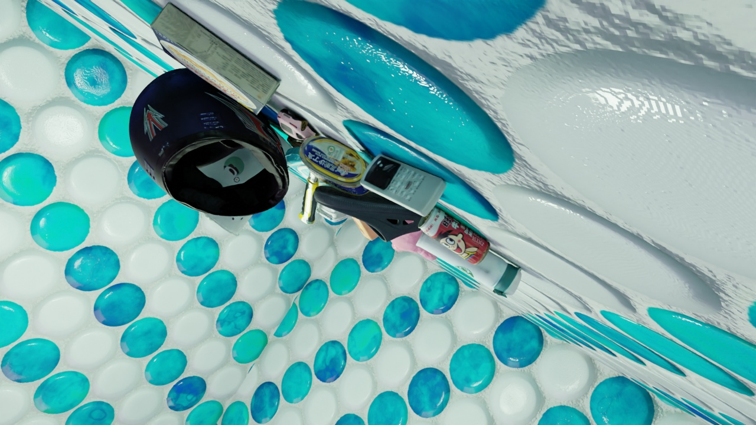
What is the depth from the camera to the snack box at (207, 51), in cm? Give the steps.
Edge pixels: (155, 18), (269, 99)
True span across the view: about 21.5 cm
Apparent span = sqrt((269 - 155)^2 + (99 - 18)^2) = 140 px
Focal length: about 540 px
Distance = focal length * true span / apparent span = 540 * 21.5 / 140 = 82.9 cm
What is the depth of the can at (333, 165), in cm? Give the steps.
Edge pixels: (299, 154), (367, 190)
True span across the view: about 14.2 cm
Apparent span = sqrt((367 - 299)^2 + (190 - 154)^2) = 77 px
Distance = focal length * true span / apparent span = 540 * 14.2 / 77 = 99.6 cm
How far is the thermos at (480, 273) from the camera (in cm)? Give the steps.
Edge pixels: (418, 240), (518, 285)
True span across the view: about 22.9 cm
Apparent span = sqrt((518 - 418)^2 + (285 - 240)^2) = 110 px
Distance = focal length * true span / apparent span = 540 * 22.9 / 110 = 112.4 cm
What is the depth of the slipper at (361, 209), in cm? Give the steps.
Edge pixels: (317, 186), (411, 232)
True span across the view: about 20.5 cm
Apparent span = sqrt((411 - 317)^2 + (232 - 186)^2) = 105 px
Distance = focal length * true span / apparent span = 540 * 20.5 / 105 = 105.4 cm
